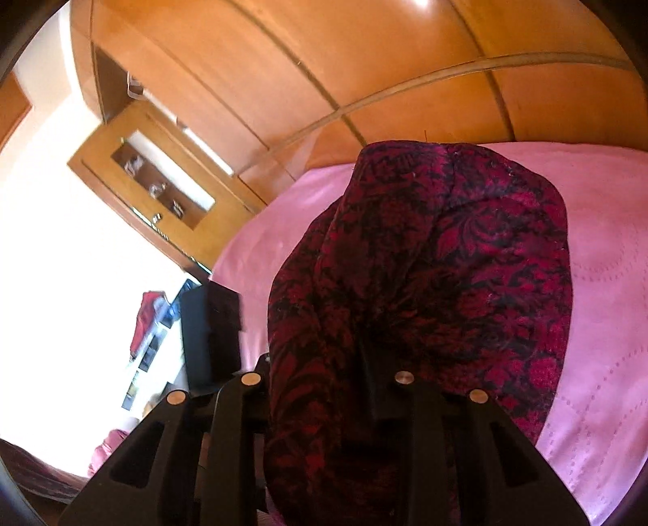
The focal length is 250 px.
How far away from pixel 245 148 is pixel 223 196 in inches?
67.77

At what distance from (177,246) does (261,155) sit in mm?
1845

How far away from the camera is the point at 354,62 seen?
0.40 metres

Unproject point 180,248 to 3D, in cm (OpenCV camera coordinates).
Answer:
(-146.4, -23.8, 225.1)

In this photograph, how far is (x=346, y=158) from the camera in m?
0.72

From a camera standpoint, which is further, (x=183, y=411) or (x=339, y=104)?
(x=339, y=104)

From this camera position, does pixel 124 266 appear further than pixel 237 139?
Yes

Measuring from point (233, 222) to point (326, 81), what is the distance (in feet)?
7.32

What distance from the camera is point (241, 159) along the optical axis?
3.172 feet

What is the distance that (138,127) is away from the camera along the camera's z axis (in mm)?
1766

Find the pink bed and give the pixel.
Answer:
(600, 307)

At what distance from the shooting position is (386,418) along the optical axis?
6.5 cm

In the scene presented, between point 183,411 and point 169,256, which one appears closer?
point 183,411

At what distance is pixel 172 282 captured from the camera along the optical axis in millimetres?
2243

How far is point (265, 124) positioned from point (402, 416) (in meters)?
0.87

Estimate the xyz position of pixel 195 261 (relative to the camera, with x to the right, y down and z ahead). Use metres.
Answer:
(-1.322, -0.098, 2.346)

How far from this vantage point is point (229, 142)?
0.87 metres

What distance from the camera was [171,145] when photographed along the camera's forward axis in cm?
201.7
